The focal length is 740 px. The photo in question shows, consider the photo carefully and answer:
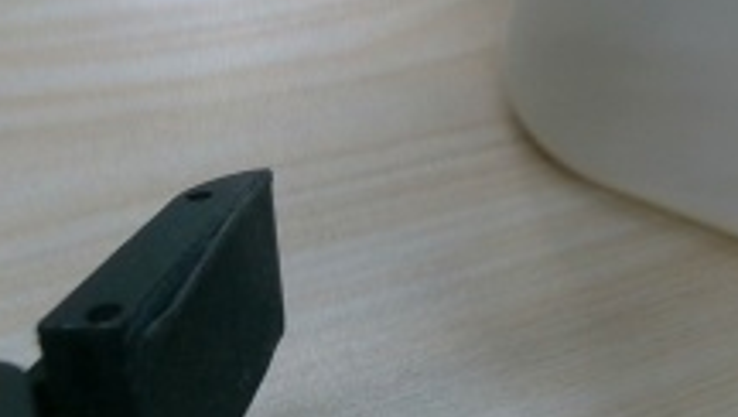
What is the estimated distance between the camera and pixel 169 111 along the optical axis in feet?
0.539

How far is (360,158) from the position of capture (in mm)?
159

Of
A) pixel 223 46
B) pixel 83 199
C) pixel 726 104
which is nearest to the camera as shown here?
pixel 726 104

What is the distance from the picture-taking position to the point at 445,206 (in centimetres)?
15.4

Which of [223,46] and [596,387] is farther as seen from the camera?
[223,46]

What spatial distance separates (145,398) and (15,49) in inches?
4.96

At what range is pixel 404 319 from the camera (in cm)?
14.1

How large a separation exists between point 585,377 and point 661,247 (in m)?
0.034

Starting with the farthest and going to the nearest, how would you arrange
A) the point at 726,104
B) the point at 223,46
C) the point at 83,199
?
1. the point at 223,46
2. the point at 83,199
3. the point at 726,104

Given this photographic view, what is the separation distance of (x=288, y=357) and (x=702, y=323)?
80mm

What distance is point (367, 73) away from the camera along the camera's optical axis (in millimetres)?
171

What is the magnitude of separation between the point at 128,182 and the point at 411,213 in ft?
0.183

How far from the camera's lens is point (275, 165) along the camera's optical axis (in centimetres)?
15.8

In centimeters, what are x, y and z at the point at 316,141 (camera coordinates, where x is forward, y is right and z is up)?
(16.1, -1.1, 1.4)

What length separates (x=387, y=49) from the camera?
6.89 inches

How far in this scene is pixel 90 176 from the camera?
15.6 cm

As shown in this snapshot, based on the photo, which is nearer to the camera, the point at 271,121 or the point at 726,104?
the point at 726,104

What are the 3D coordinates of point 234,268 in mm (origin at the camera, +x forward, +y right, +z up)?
(88, -15, -7)

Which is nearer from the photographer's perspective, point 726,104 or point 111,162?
point 726,104

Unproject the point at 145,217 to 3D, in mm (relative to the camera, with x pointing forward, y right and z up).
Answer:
(152, -42, -1)

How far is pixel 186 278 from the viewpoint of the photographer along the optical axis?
0.078 m

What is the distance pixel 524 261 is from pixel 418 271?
0.070ft

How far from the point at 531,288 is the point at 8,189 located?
0.102m
